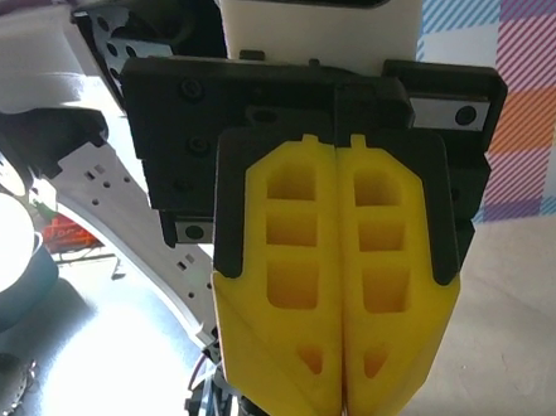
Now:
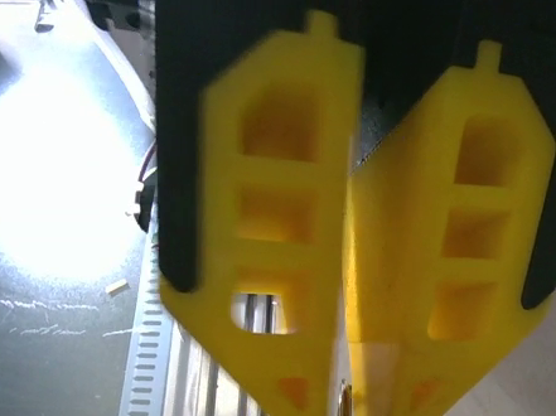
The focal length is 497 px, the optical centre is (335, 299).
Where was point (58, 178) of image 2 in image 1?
[118, 395]
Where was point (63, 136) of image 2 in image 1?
[125, 358]
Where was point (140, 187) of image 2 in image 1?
[189, 395]
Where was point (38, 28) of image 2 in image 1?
[114, 277]
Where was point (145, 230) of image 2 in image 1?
out of view
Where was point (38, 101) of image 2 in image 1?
[107, 332]
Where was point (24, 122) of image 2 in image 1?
[94, 350]
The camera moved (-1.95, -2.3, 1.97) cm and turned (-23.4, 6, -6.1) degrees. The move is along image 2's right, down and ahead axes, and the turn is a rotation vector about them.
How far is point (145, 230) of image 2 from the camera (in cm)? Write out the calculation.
Same point in image 1: out of view, so can't triangulate
Estimated depth ~ 51.8 cm
